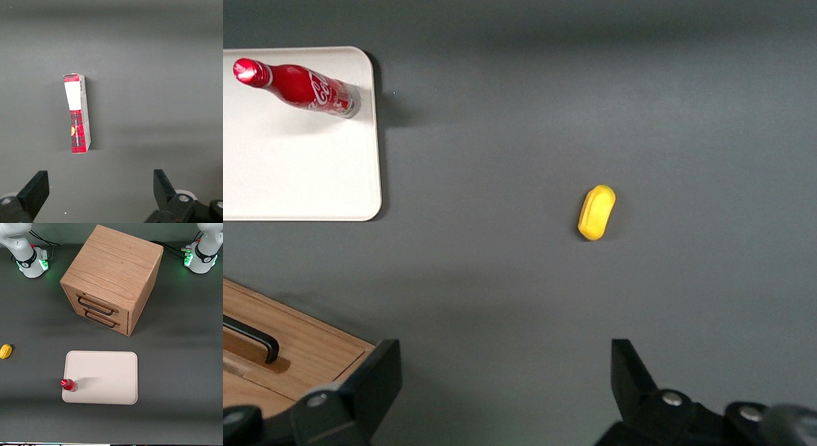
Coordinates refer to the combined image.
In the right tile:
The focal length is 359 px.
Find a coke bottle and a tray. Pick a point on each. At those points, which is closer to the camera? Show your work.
Coke bottle: at (302, 86), depth ≈ 43.9 cm
Tray: at (298, 167), depth ≈ 57.8 cm
Comparison: 43.9 < 57.8
Answer: coke bottle
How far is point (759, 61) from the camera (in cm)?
52.8
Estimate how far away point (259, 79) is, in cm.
39.4
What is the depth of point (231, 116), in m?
0.571
